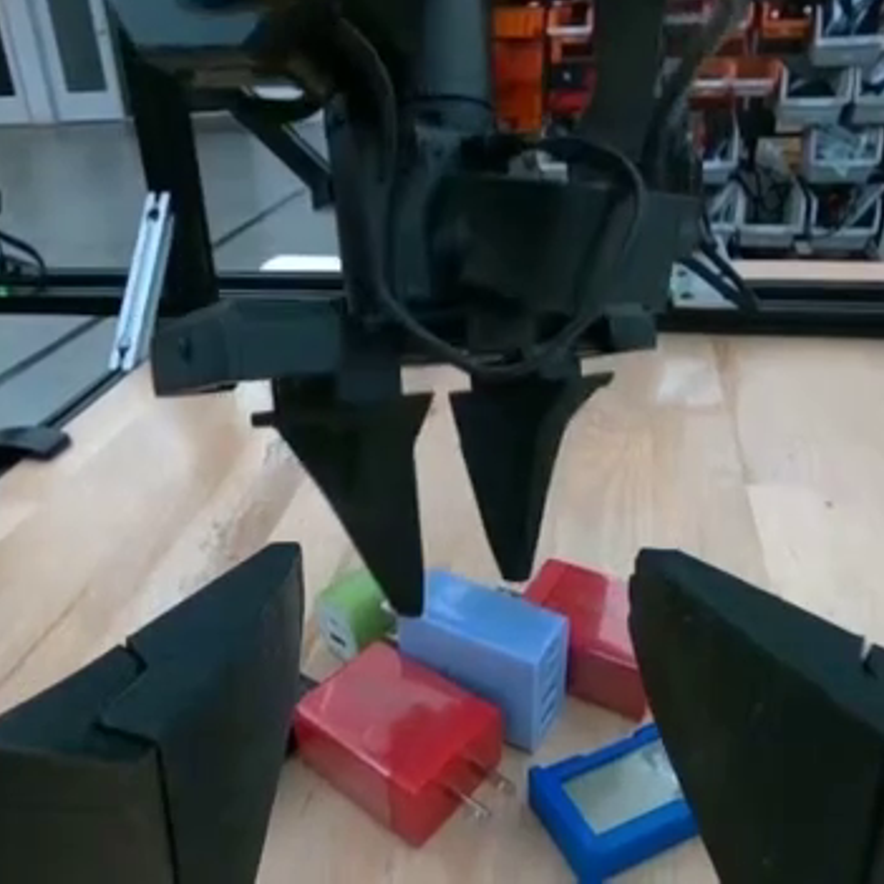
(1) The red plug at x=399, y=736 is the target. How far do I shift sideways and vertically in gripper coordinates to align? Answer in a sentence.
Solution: In the gripper's frame, pointing the fingers straight at the red plug at x=399, y=736 calls for a shift of 0.6 centimeters left and 12.7 centimeters down.
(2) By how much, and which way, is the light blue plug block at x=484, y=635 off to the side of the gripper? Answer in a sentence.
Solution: The off-center distance of the light blue plug block at x=484, y=635 from the gripper centerline is 2.3 centimeters right.
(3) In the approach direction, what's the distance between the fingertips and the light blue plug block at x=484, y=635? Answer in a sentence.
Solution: The approach-axis offset between the TCP and the light blue plug block at x=484, y=635 is 13.9 centimeters.
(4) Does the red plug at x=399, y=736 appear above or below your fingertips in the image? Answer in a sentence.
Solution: The red plug at x=399, y=736 appears below the fingertips in the image.
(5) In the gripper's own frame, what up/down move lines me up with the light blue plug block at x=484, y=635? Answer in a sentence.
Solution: The gripper's vertical error to the light blue plug block at x=484, y=635, expressed in its own frame, is 10.5 centimeters down.
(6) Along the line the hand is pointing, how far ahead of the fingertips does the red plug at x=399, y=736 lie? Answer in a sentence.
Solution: Projected onto the approach axis, the distance from the fingertips to the red plug at x=399, y=736 comes to 11.6 centimeters.
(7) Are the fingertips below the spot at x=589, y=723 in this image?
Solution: No.
